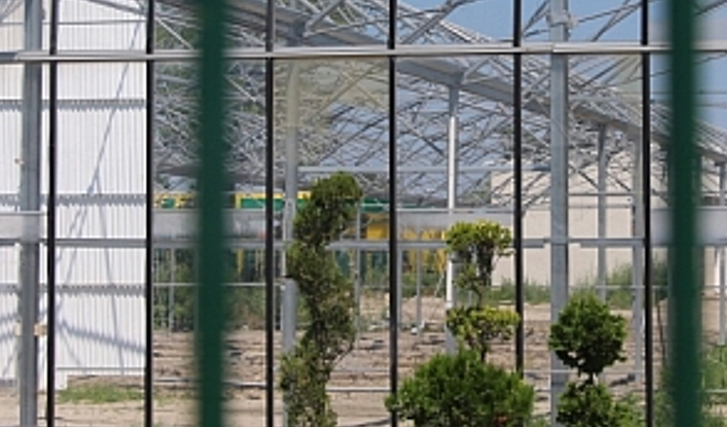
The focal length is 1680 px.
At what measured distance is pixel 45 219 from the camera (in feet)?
41.4

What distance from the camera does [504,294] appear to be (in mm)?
12246

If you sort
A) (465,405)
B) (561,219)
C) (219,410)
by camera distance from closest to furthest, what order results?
(219,410) → (465,405) → (561,219)

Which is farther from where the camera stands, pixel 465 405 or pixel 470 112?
pixel 470 112

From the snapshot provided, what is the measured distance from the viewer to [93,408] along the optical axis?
41.3 feet

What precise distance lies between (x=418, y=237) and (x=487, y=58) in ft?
4.90

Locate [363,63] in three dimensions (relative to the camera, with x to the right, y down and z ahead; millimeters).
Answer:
(1, -1074, 12065)

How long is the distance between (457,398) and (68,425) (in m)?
3.98

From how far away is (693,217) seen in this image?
203cm

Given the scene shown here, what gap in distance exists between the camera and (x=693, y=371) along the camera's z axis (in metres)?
2.02

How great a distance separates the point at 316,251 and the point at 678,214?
327 inches

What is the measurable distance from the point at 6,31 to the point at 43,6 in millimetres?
333

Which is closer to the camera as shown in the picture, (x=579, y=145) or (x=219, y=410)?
(x=219, y=410)

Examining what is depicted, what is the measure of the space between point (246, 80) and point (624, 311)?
3426 millimetres

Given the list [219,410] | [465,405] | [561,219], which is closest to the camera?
[219,410]

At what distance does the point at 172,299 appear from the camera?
43.3ft

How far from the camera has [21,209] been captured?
41.7 ft

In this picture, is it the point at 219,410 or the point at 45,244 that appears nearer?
the point at 219,410

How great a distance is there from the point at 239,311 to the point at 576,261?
2481 millimetres

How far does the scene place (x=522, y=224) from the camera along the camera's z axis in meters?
11.7

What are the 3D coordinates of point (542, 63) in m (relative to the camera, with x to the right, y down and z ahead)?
(1.36, -1.14, 12.72)

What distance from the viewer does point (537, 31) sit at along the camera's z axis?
11.8m

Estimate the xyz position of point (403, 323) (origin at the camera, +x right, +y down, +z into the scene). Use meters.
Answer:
(0.30, 0.82, 12.56)
